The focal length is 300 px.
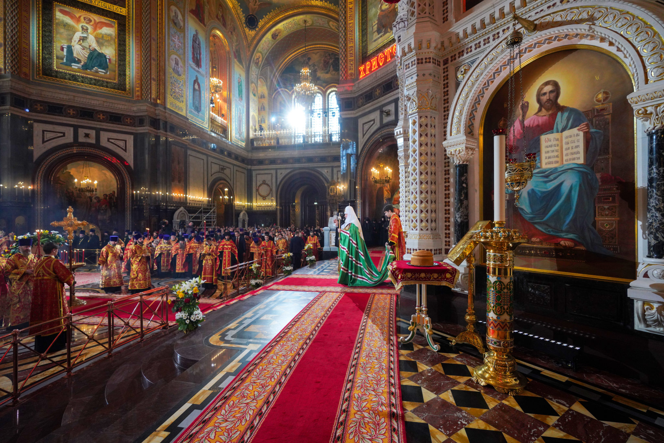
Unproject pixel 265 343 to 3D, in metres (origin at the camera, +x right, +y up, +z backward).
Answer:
(-0.90, -1.66, -4.11)

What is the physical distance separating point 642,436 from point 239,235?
39.5 feet

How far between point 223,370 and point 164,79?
58.8ft

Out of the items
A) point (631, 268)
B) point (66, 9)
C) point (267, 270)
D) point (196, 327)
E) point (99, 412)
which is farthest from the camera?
point (66, 9)

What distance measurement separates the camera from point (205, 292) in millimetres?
9023

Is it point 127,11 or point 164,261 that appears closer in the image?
point 164,261

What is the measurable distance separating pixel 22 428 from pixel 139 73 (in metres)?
17.9

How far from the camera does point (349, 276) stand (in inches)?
295

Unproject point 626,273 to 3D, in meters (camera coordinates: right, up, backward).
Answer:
(3.43, -0.61, -3.52)

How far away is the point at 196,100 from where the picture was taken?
1925 cm

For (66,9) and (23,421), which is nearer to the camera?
(23,421)

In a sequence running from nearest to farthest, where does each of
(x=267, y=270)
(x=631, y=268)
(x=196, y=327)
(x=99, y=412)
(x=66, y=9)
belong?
(x=99, y=412) → (x=631, y=268) → (x=196, y=327) → (x=267, y=270) → (x=66, y=9)

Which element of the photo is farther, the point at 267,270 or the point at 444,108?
the point at 267,270

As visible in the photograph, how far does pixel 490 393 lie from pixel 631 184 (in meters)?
2.88

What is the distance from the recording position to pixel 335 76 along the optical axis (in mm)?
26297

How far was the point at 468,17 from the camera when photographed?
4922 mm

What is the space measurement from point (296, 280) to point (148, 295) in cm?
361

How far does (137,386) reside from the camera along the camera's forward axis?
3533 mm

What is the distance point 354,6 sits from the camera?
13875mm

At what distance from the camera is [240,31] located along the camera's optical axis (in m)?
23.5

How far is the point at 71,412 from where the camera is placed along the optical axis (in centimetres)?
304

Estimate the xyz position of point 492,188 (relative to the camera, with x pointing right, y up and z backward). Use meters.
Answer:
(2.65, 0.55, -4.97)

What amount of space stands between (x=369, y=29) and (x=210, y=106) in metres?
12.5
